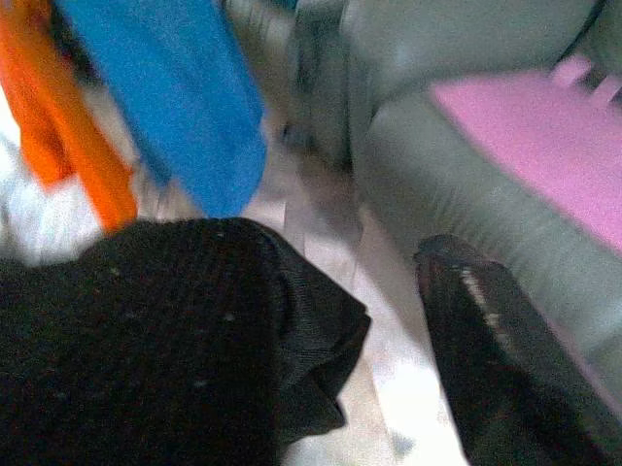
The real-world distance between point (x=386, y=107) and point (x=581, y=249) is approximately 41cm.
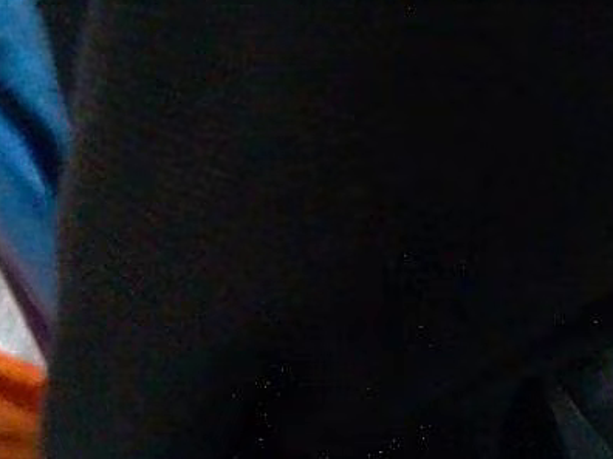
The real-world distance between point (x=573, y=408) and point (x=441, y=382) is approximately 3cm.
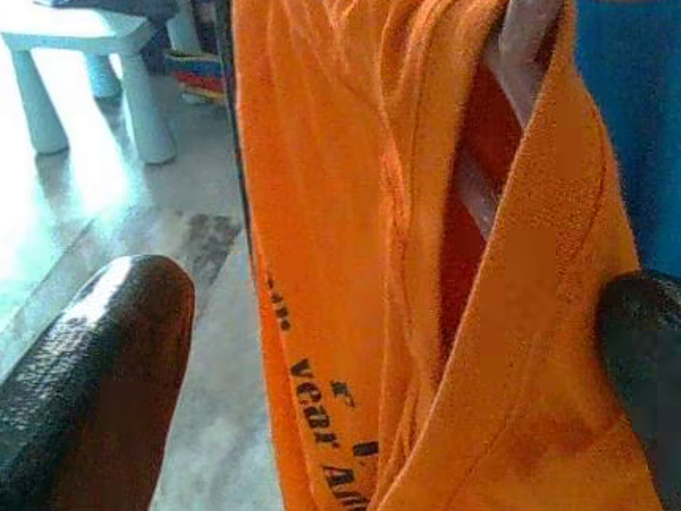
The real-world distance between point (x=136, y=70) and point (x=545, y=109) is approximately 121cm.
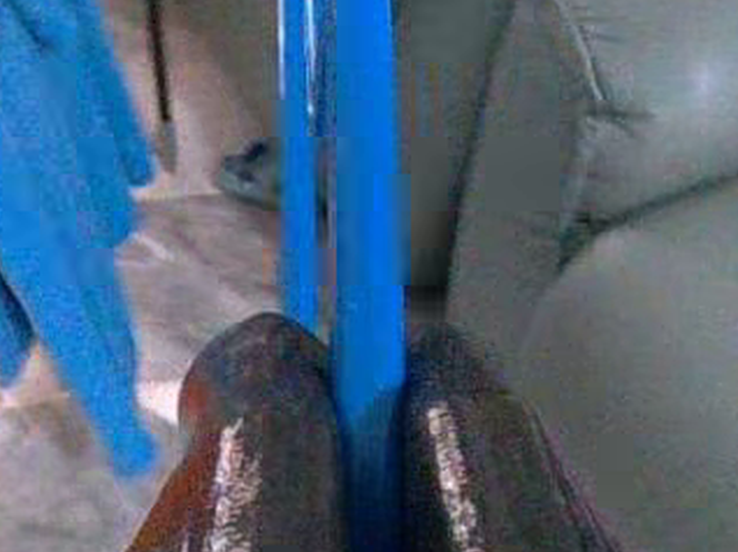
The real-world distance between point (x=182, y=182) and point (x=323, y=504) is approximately 115cm.
